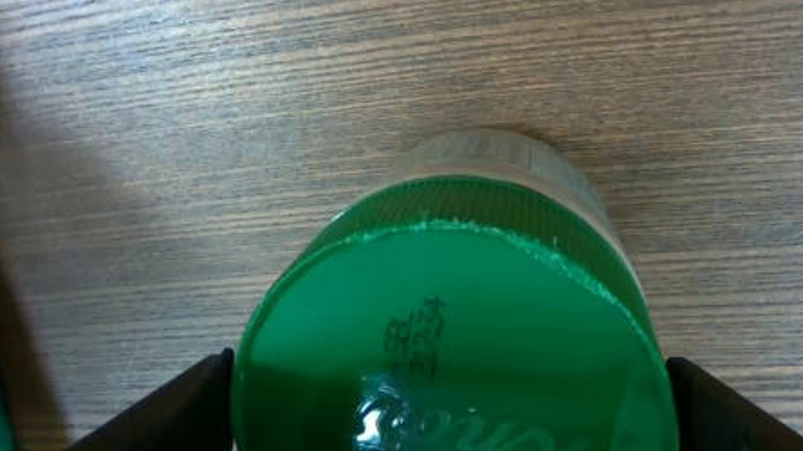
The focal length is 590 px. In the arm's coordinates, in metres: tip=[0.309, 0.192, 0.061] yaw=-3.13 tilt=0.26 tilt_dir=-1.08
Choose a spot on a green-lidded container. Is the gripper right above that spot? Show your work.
Green-lidded container: at (450, 363)
Where the gripper would land: (445, 385)
Error right in the picture ≈ 0.002 m
Error up in the picture ≈ 0.011 m
Picture right, in the arm's axes = (cos(yaw), sin(yaw)) = (cos(-3.13), sin(-3.13)) = (-1.000, -0.012)
Picture up, in the arm's axes = (-sin(yaw), cos(yaw)) = (0.012, -1.000)
Move = error right * picture right + error up * picture up = 0.002 * (-1.000, -0.012) + 0.011 * (0.012, -1.000) = (-0.002, -0.011) m
Target = tip + move = (0.309, 0.192) + (-0.002, -0.011) = (0.307, 0.181) m
Distance to move = sqrt((-0.002)^2 + (-0.011)^2) = 0.011 m
Lined up (within 0.02 m)? 0.011 < 0.02, so yes
